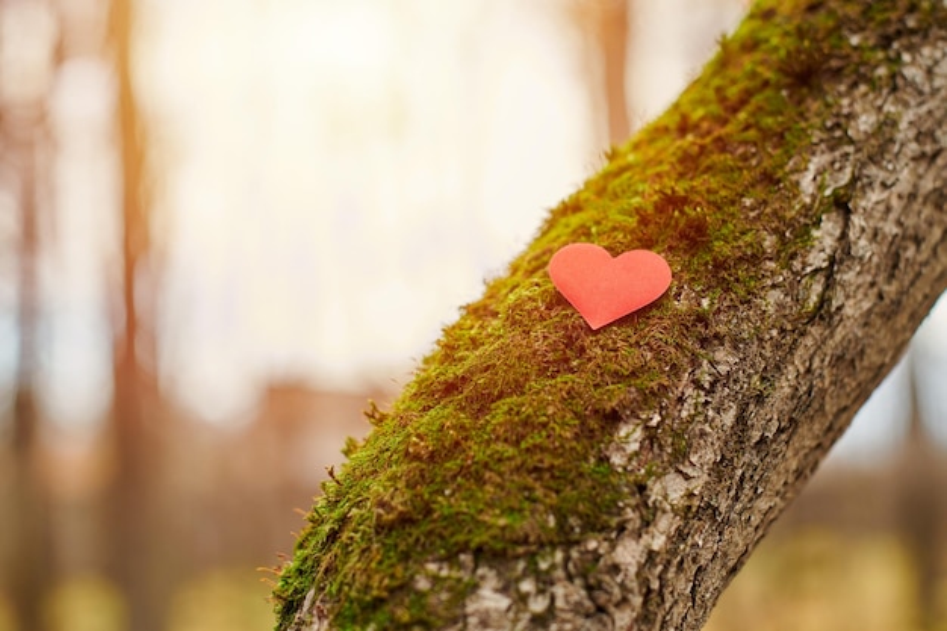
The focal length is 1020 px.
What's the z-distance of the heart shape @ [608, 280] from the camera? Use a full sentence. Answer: The photo places the heart shape @ [608, 280] at a depth of 32.2 centimetres.
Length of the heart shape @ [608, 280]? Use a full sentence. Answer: The maximum extent of the heart shape @ [608, 280] is roughly 3.9 centimetres.
